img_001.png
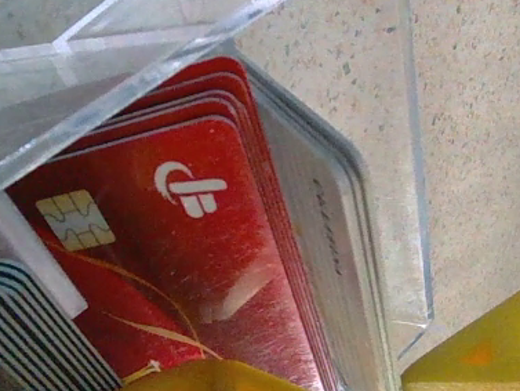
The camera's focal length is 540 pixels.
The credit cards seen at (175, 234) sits 7.9 cm from the camera.
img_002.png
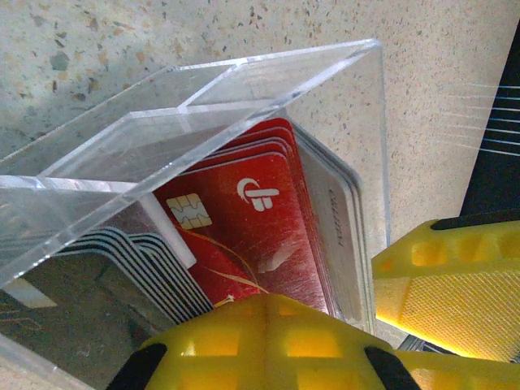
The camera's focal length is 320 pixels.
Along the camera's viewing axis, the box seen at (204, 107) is 7.8 cm out.
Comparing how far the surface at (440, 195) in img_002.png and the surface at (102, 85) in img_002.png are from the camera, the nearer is the surface at (102, 85) in img_002.png.
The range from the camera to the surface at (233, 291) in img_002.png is 9.8 cm.
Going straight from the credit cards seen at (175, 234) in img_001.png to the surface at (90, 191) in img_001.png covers 1.4 cm.
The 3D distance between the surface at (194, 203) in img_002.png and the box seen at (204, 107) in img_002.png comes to 2.4 cm.
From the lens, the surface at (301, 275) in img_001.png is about 8.9 cm away.
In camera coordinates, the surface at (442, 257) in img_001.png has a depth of 34.5 cm.
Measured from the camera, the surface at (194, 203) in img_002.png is 7.6 cm away.
